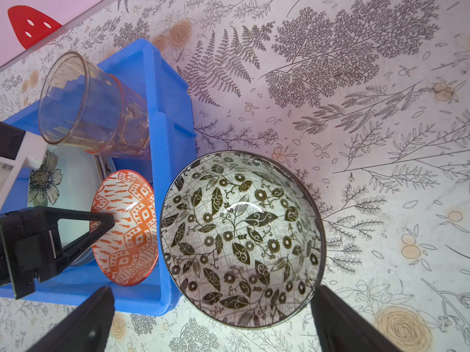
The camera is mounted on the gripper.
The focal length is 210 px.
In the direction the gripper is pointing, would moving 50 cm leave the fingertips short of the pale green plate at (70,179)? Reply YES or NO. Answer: NO
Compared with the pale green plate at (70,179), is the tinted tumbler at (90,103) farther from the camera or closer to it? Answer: Closer
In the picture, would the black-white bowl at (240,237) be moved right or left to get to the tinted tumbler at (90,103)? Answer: Left
